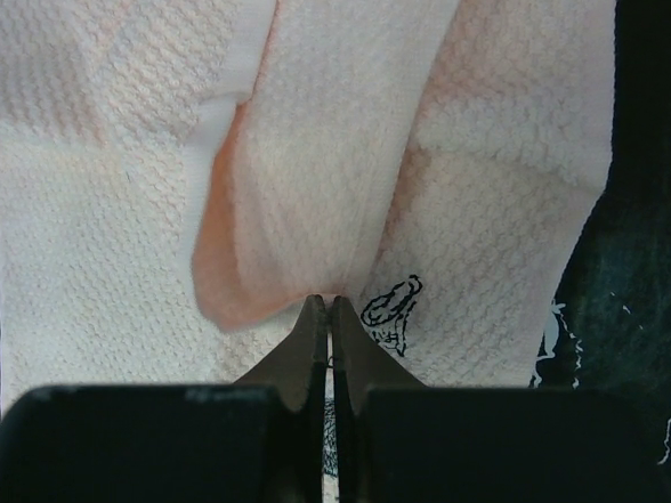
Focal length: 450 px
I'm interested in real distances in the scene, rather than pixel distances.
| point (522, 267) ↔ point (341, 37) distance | 8.9 centimeters |
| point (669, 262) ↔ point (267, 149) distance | 12.2 centimeters |
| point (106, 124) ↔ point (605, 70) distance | 16.0 centimeters |
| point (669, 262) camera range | 11.8 centimeters |
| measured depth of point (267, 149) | 15.0 centimeters |
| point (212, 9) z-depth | 14.5 centimeters |
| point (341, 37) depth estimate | 13.6 centimeters |
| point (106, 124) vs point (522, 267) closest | point (522, 267) |
